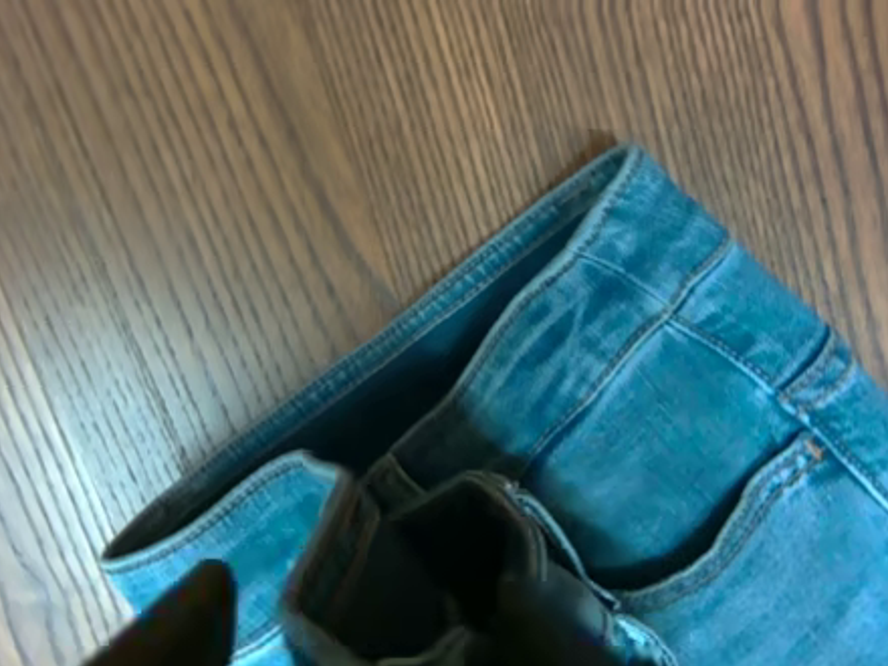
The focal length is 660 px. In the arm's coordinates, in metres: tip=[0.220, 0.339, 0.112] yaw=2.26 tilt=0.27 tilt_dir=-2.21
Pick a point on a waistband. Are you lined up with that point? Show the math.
Waistband: pixel (388, 384)
Spot straight below the gripper: (390, 401)
Error right in the image ≈ -0.001 m
Error up in the image ≈ 0.005 m
Image right, in the arm's axes = (cos(yaw), sin(yaw)) = (cos(2.26), sin(2.26)) = (-0.636, 0.772)
Image up, in the arm's axes = (-sin(yaw), cos(yaw)) = (-0.772, -0.636)
Move = error right · image right + error up · image up = -0.001 · (-0.636, 0.772) + 0.005 · (-0.772, -0.636) = (-0.003, -0.004) m
Target = tip + move = (0.220, 0.339) + (-0.003, -0.004) = (0.217, 0.335) m
Length of the move = √((-0.003)² + (-0.004)²) = 0.005 m
Lined up (within 0.02 m)? 0.005 < 0.02, so yes
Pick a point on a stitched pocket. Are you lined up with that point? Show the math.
Stitched pocket: pixel (731, 527)
Spot straight below the gripper: (390, 401)
Error right in the image ≈ 0.109 m
Error up in the image ≈ -0.038 m
Image right, in the arm's axes = (cos(yaw), sin(yaw)) = (cos(2.26), sin(2.26)) = (-0.636, 0.772)
Image up, in the arm's axes = (-sin(yaw), cos(yaw)) = (-0.772, -0.636)
Move = error right · image right + error up · image up = 0.109 · (-0.636, 0.772) + (-0.038) · (-0.772, -0.636) = (-0.040, 0.108) m
Target = tip + move = (0.220, 0.339) + (-0.040, 0.108) = (0.180, 0.447) m
Length of the move = √((-0.040)² + 0.108²) = 0.115 m
Lined up (within 0.02 m)? 0.115 ≥ 0.02, so no
